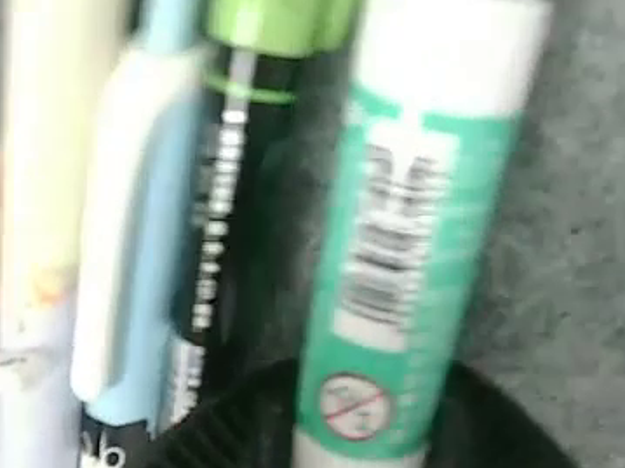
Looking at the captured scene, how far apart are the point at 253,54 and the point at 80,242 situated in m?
0.034

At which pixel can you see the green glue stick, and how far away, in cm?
(411, 193), 9.0 cm

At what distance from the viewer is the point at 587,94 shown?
9.9cm

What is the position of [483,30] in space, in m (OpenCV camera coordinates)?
(0.018, -0.021, 0.082)

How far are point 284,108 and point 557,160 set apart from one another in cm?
3.7

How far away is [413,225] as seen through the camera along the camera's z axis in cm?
9.0

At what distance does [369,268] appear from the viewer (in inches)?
3.69

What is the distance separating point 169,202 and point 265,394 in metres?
0.030

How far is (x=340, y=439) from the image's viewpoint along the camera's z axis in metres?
0.106

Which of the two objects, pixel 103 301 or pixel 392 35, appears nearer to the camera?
pixel 392 35

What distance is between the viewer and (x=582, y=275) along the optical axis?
0.108 metres

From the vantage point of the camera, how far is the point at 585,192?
0.340 feet

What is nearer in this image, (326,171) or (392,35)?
(392,35)

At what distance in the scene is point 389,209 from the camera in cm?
9.1

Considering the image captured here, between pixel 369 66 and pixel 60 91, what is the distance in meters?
0.038

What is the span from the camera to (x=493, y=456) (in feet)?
0.329

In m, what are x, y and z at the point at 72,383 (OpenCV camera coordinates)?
(-0.034, 0.021, 0.115)
